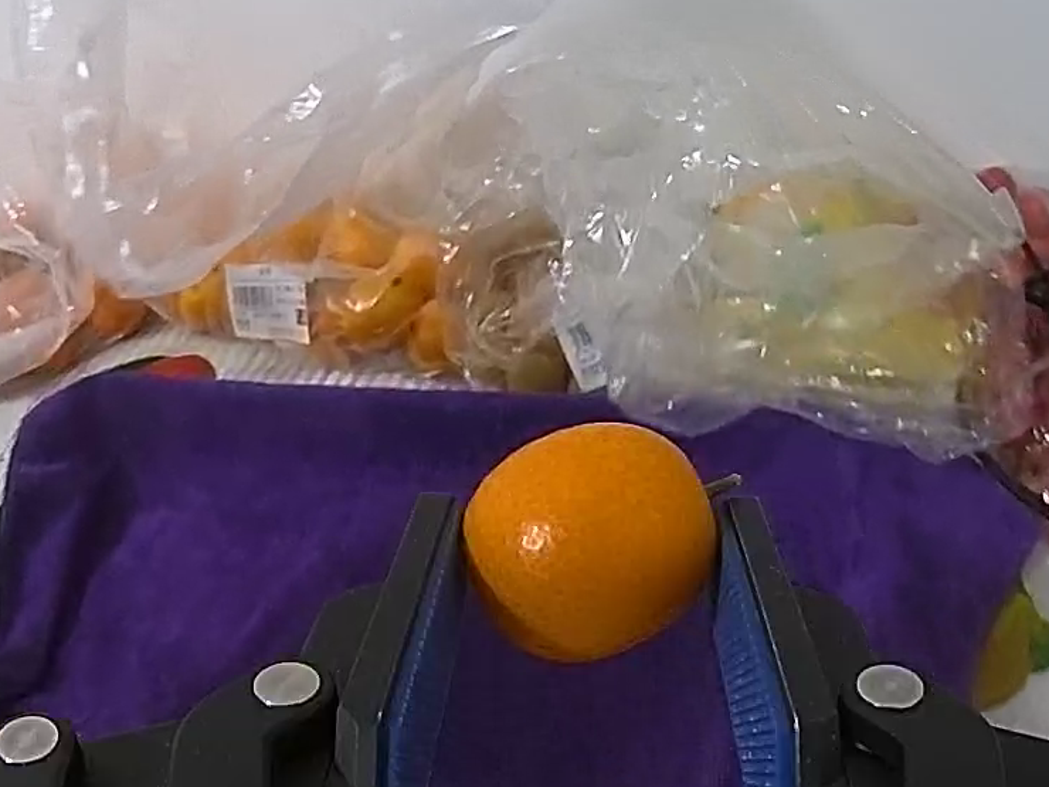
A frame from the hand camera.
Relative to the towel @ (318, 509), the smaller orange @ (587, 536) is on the right in the image.
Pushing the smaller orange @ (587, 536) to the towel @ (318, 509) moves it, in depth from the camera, farther
